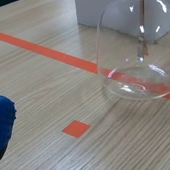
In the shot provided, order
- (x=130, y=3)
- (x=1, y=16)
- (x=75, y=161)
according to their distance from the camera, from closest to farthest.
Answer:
(x=75, y=161) < (x=130, y=3) < (x=1, y=16)

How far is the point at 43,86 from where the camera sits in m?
0.33

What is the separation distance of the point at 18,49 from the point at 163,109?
23.9 cm

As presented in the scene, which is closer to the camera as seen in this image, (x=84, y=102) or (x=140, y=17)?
(x=140, y=17)

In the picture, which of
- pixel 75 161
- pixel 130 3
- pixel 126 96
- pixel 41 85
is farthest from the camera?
pixel 41 85

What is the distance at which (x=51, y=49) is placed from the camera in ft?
1.38

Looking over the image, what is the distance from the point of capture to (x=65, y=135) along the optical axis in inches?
10.17

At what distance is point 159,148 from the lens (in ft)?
0.77

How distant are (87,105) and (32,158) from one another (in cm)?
8.5

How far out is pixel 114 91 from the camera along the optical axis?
0.934ft

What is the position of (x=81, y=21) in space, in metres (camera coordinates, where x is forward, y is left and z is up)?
(0.494, 0.005, 0.105)

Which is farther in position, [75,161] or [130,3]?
[130,3]

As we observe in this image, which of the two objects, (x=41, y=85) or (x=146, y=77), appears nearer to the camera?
(x=146, y=77)

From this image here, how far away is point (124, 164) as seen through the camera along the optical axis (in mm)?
222

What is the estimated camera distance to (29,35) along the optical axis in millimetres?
470

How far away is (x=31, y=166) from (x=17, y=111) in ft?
0.27

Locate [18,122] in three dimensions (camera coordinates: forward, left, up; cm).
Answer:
(28.0, 6.4, -3.7)

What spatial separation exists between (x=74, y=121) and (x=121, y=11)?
0.11m

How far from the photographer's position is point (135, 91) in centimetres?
27.5

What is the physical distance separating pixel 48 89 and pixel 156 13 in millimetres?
146

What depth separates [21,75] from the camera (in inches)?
14.25

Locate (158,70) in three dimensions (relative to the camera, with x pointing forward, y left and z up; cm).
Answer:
(25.4, -6.5, 1.3)
